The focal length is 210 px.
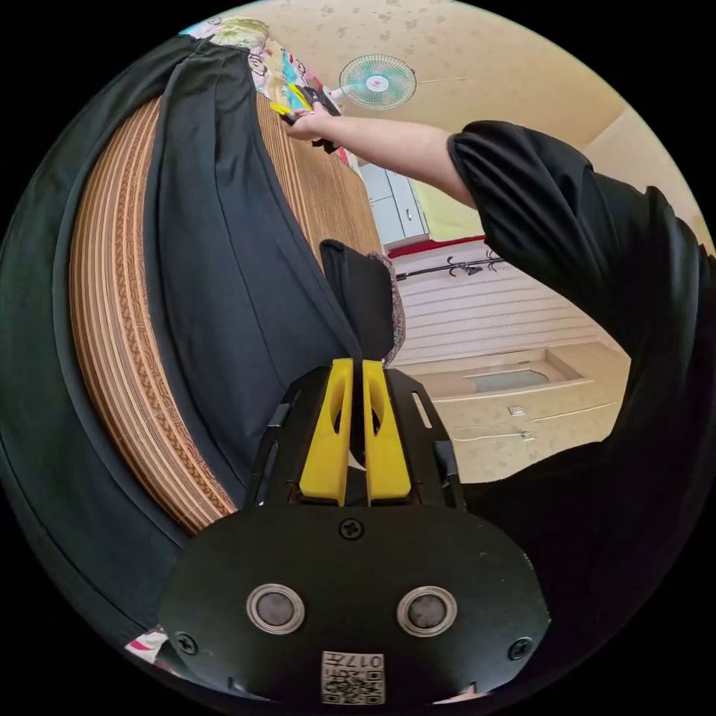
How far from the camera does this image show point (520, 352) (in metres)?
2.135

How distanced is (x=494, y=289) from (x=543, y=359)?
1127 millimetres

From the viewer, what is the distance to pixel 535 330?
6.503 feet

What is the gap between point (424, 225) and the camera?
4.939ft

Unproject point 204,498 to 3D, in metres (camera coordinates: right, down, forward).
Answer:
(-0.153, 0.129, 0.144)

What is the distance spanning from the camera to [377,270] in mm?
544

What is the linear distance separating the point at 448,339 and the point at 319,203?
7.395ft

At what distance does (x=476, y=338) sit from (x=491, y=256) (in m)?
0.945

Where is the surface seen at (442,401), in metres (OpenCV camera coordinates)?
(0.600, 0.267, 1.487)

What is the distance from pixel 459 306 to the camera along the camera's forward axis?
7.008 ft

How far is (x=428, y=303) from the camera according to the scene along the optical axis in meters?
2.215

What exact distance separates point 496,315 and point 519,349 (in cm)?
55.0

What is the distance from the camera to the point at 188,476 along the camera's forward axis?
135 millimetres

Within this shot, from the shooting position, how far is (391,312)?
64.8 cm

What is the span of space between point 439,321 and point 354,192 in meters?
1.906

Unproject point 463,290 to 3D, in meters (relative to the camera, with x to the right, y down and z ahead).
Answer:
(1.107, -0.824, 2.053)

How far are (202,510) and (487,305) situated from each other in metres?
2.598

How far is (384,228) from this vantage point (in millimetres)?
1609
